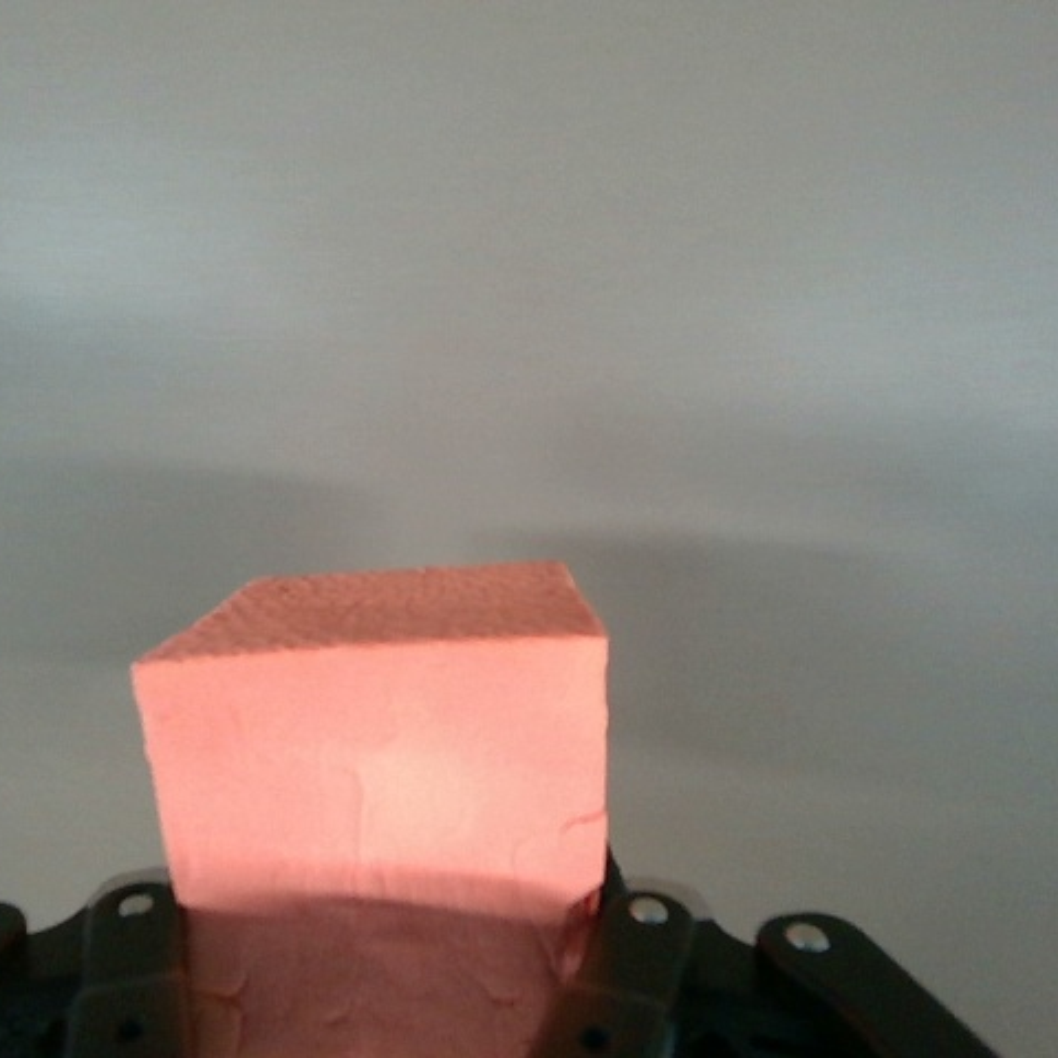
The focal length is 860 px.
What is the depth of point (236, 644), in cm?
11.3
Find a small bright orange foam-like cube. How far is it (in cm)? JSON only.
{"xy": [380, 743], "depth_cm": 11.0}
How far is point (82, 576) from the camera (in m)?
0.29
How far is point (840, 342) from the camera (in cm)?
26.1
